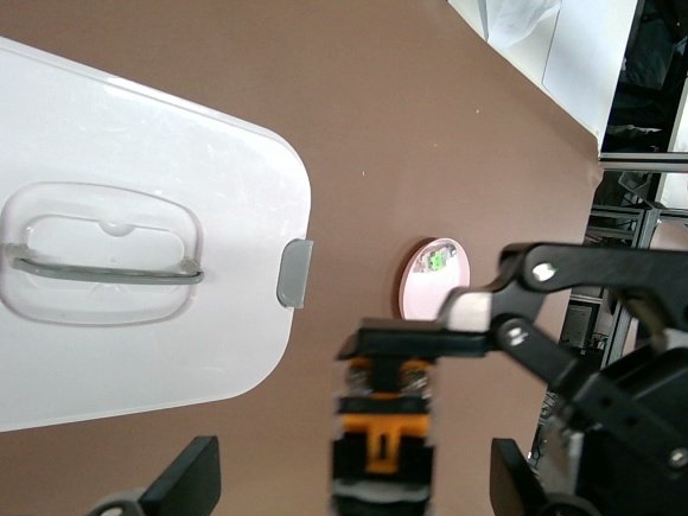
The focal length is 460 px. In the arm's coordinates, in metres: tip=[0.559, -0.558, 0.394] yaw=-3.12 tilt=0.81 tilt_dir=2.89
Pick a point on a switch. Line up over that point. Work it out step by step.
Switch: at (380, 456)
Spot straight below the gripper: (354, 463)
Gap right in the image ≈ 0.006 m
Gap up in the image ≈ 0.004 m
Image right, in the arm's axes = (cos(yaw), sin(yaw)) = (cos(-3.12), sin(-3.12)) = (-1.000, -0.022)
Image up, in the arm's axes = (-sin(yaw), cos(yaw)) = (0.022, -1.000)
Move = gap right × image right + gap up × image up = 0.006 × (-1.000, -0.022) + 0.004 × (0.022, -1.000) = (-0.006, -0.004) m
New position = tip + move = (0.559, -0.558) + (-0.006, -0.004) = (0.553, -0.562) m
Distance to move = √((-0.006)² + (-0.004)²) = 0.007 m
Lined up before the move (within 0.02 m)? 0.007 < 0.02, so yes
